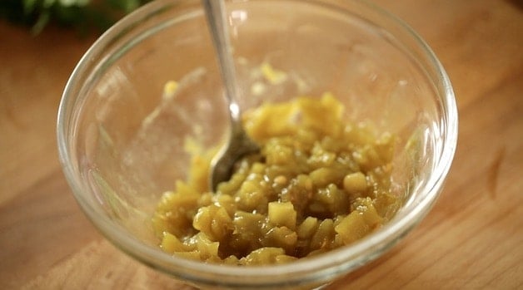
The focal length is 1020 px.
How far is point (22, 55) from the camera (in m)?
0.399
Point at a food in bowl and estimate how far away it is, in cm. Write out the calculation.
Position in the image: (285, 189)
Endpoints: (160, 238), (393, 146)
Span in pixels = √((393 − 160)² + (238 − 146)²) = 251 px
Actual span ≈ 8.0 cm
Depth = focal length × actual span / span in pixels = 1020 × 8.0 / 251 = 32.5 cm
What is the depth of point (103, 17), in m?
0.404
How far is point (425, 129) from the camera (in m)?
0.328
